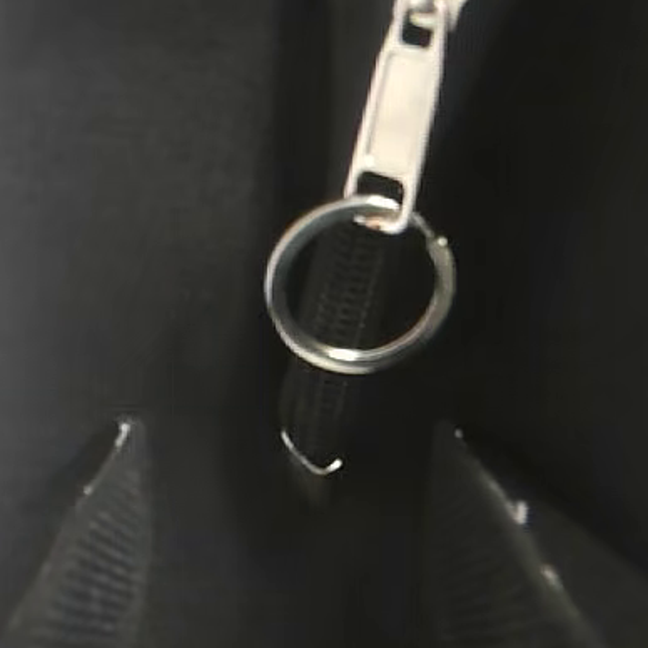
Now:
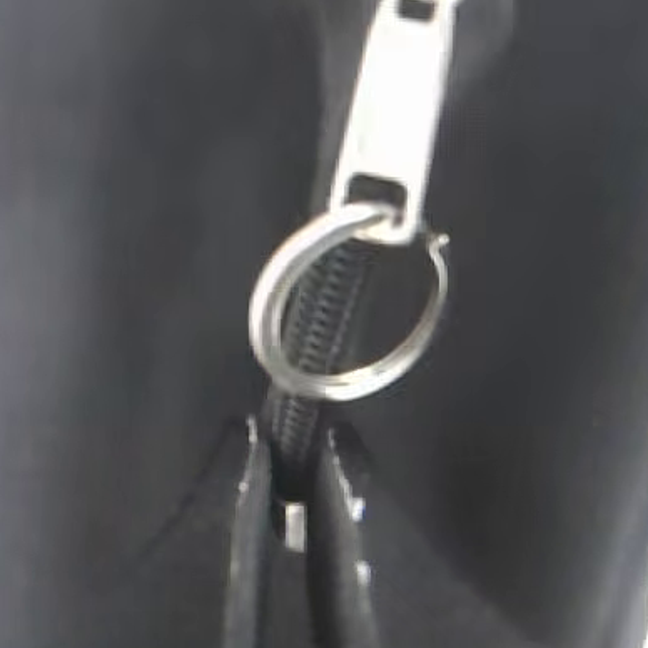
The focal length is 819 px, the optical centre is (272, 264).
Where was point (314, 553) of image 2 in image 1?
on the gripper
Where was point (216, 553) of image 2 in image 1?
on the gripper
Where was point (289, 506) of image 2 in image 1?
moved
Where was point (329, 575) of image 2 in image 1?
on the gripper
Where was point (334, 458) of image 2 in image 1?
on the gripper
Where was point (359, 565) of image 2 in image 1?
on the gripper
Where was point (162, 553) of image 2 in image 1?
on the gripper
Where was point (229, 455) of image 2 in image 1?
on the gripper
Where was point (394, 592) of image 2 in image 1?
on the gripper
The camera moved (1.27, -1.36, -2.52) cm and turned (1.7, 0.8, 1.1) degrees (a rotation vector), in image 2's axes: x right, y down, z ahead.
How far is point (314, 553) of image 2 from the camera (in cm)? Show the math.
Match in image 1: it moves with the camera, so can't triangulate
Depth ≈ 9.2 cm
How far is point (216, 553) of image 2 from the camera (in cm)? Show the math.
Match in image 1: it moves with the camera, so can't triangulate
Depth ≈ 8.2 cm
